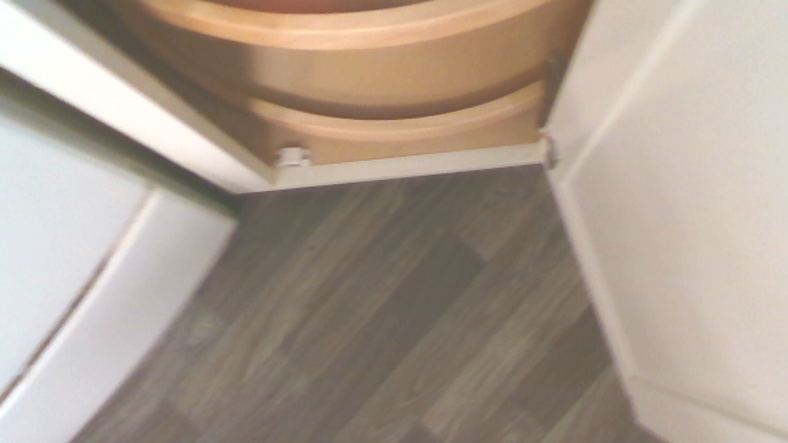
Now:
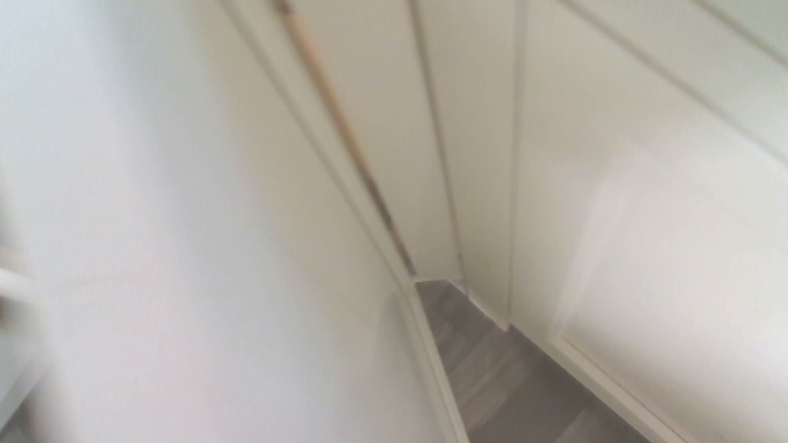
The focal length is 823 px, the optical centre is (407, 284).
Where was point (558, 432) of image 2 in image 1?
hidden
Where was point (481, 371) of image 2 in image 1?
hidden
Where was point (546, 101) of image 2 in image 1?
out of view
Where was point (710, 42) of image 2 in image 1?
out of view
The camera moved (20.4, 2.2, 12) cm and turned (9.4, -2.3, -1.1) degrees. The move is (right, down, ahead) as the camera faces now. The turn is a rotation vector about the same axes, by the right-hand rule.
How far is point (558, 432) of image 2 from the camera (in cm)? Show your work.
Match in image 1: hidden, so can't triangulate
Depth by eye ≈ 86.3 cm
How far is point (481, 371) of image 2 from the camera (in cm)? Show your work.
Match in image 1: hidden, so can't triangulate
Depth by eye ≈ 88.5 cm
